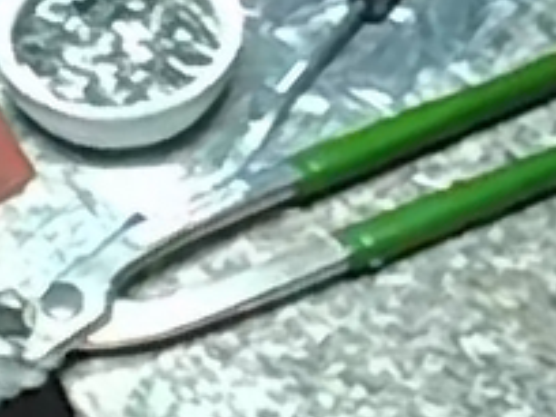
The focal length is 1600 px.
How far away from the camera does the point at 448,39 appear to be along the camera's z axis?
51.6 cm

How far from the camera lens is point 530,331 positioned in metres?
0.450

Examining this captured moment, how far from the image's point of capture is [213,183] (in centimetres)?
47.3

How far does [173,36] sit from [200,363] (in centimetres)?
11.1

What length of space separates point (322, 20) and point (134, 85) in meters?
0.070

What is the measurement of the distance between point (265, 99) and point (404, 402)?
112 mm

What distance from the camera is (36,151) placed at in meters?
0.474

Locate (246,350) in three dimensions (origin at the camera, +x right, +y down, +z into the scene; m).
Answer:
(-0.008, 0.039, 0.439)

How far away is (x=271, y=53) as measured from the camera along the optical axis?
1.674 ft

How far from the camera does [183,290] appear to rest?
1.466ft

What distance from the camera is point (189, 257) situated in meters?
0.457

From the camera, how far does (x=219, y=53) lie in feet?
1.581

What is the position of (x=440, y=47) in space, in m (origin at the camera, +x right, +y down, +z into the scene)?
(0.050, -0.050, 0.515)

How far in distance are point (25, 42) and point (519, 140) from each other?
0.496 ft

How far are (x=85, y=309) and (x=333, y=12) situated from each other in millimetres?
143

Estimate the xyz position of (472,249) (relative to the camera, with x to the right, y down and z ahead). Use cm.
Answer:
(5.5, 1.2, 46.7)

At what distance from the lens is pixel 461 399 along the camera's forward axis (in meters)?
0.435
